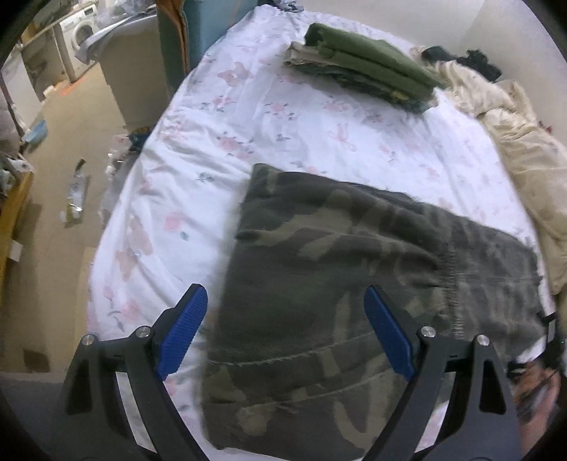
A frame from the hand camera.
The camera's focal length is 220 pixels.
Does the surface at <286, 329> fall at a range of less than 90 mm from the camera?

No.

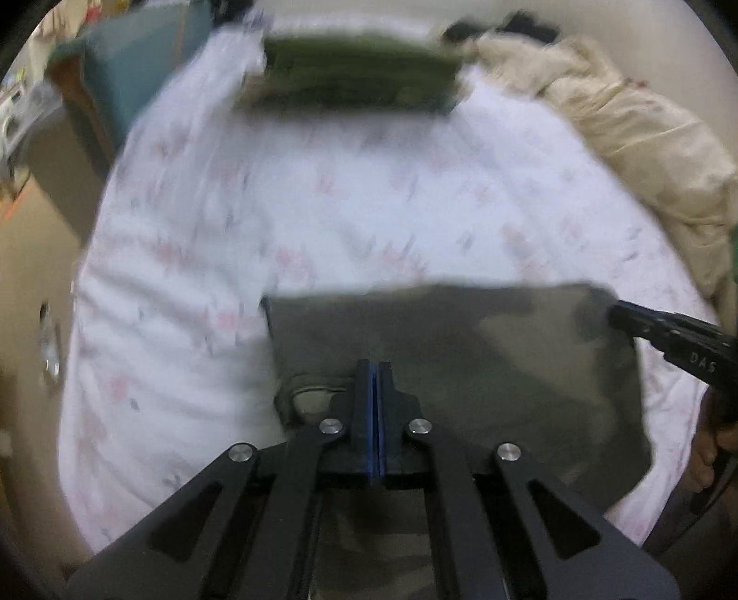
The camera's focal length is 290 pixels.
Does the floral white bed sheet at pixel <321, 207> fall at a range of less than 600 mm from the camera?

Yes.

